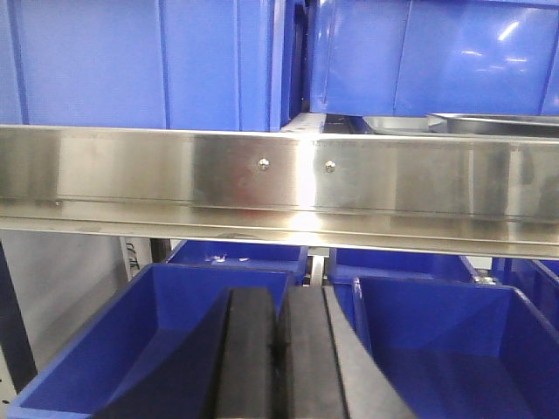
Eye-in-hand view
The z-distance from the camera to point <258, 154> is 359 millimeters.
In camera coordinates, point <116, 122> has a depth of 405 millimeters.
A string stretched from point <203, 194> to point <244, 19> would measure 152 millimeters.
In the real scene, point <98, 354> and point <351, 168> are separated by 635 millimeters, point to point.
